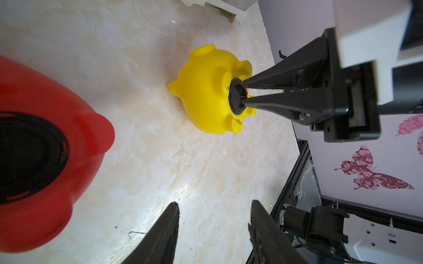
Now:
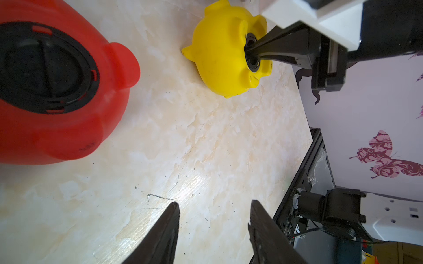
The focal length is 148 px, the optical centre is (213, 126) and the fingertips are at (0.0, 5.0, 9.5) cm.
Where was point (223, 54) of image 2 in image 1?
[207, 102]
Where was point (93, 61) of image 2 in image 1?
[62, 135]
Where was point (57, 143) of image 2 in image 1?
[20, 233]
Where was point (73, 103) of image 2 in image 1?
[37, 184]
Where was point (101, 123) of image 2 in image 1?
[70, 196]
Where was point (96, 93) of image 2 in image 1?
[65, 166]
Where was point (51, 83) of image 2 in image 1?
[12, 169]
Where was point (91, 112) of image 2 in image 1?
[59, 188]
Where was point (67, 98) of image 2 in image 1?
[31, 179]
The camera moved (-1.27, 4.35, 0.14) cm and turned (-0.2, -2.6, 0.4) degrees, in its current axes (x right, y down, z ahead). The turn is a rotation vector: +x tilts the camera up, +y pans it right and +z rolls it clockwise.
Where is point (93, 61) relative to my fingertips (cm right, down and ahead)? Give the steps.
In image 1: (62, 135)
Lens distortion: small
With the camera's turn undone = (62, 135) rotated by (0.2, 2.6, -0.4) degrees = (75, 135)
Shift in y = 135 − 61 = 74 px
Pixels from centre = 135 − 126 = 9 px
Depth = (focal length × move down − pixels from centre × move ahead) / shift = (148 × 4.35 − 9 × 0.14) / 74 = (643.8 − 1.26) / 74 = 642.54 / 74 = 8.7 cm
Right of the camera ≈ -7.1 cm
Down from the camera ≈ -3.6 cm
Offset = (right, down, depth) − fingertips = (-7.1, -3.6, 8.7) − (0.0, 5.0, 9.5) = (-7.1, -8.6, -0.8) cm
Would the fingertips close on that exact spot? no
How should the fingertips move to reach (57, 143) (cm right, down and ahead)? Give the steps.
In image 1: (20, 233)
Lens distortion: small
With the camera's turn undone = (20, 233) rotated by (0.2, 2.6, -0.4) degrees = (38, 228)
Shift in y = 228 − 143 = 85 px
Pixels from centre = 228 − 126 = 102 px
Depth = (focal length × move down − pixels from centre × move ahead) / shift = (148 × 4.35 − 102 × 0.14) / 85 = (643.8 − 14.28) / 85 = 629.52 / 85 = 7.4 cm
Right of the camera = (x − centre x) × depth / focal length = (57 − 213) × 7.4 / 148 = -7.8 cm
Down from the camera = (y − centre y) × depth / focal length = (143 − 126) × 7.4 / 148 = 0.9 cm
Offset = (right, down, depth) − fingertips = (-7.8, 0.9, 7.4) − (0.0, 5.0, 9.5) = (-7.8, -4.1, -2.1) cm
Would the fingertips close on that exact spot? no
